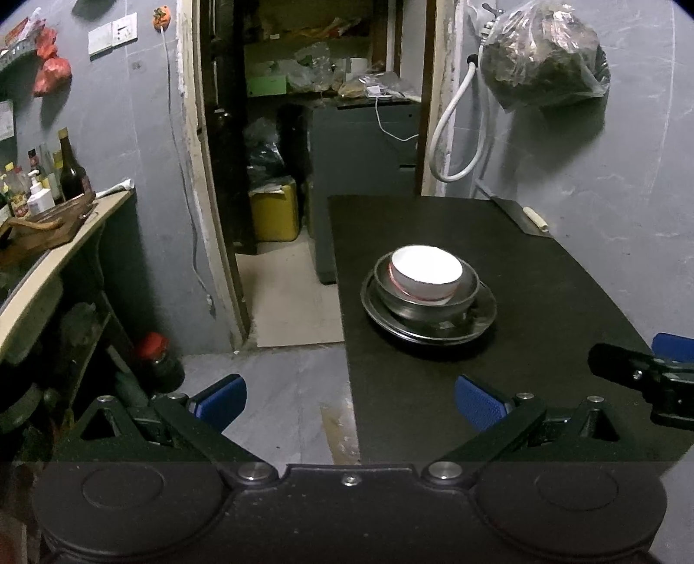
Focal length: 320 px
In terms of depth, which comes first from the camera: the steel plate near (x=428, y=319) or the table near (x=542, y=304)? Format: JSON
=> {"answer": "steel plate"}
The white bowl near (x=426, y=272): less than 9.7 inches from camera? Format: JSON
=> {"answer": false}
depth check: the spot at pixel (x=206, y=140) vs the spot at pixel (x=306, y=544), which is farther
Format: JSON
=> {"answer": "spot at pixel (x=206, y=140)"}
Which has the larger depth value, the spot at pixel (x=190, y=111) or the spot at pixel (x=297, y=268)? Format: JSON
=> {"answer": "spot at pixel (x=297, y=268)"}
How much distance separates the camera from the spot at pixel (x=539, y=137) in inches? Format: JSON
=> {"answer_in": 23.9}
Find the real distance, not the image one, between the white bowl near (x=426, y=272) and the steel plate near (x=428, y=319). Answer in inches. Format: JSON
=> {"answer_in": 2.1}
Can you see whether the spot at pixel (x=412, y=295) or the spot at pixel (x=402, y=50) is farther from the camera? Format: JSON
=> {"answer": "spot at pixel (x=402, y=50)"}
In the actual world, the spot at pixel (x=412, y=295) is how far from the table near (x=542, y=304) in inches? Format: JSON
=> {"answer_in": 9.5}
